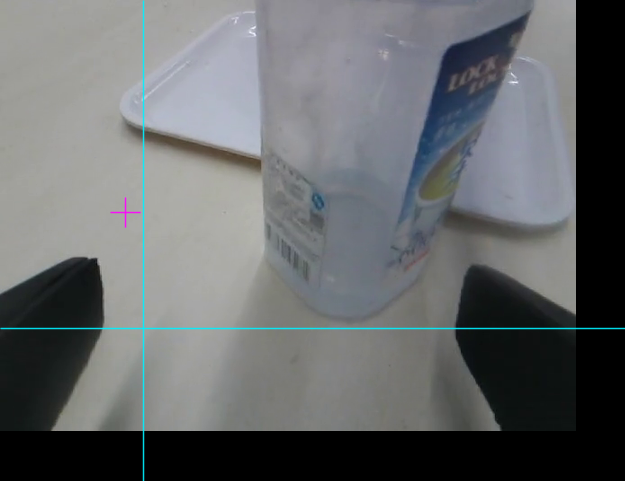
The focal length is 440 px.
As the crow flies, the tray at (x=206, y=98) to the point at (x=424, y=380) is 214 mm.
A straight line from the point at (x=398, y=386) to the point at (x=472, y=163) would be 140 mm long.
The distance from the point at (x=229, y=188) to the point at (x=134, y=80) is 135 mm.
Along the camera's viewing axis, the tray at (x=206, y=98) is 295 mm out.
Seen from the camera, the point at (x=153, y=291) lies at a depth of 185 mm.
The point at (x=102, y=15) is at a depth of 395 mm.
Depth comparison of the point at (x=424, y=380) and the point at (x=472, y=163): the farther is the point at (x=472, y=163).
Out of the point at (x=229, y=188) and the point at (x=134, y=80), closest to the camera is the point at (x=229, y=188).
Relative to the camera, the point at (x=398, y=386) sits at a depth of 158 mm.
